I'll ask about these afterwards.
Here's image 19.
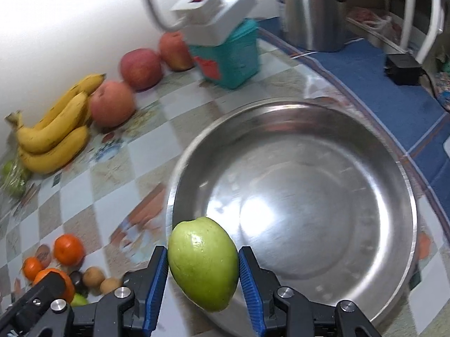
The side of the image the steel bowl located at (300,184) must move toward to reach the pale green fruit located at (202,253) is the left.
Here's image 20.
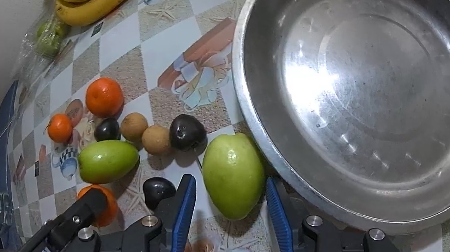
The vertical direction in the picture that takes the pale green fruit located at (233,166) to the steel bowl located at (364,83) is up.
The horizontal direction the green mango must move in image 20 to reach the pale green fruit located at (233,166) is right.
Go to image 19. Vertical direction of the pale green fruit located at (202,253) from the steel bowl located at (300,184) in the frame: down
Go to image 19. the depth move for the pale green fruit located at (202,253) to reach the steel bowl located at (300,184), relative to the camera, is farther
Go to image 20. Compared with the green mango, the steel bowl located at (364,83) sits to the right in the photo.
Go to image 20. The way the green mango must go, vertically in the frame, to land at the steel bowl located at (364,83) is up.
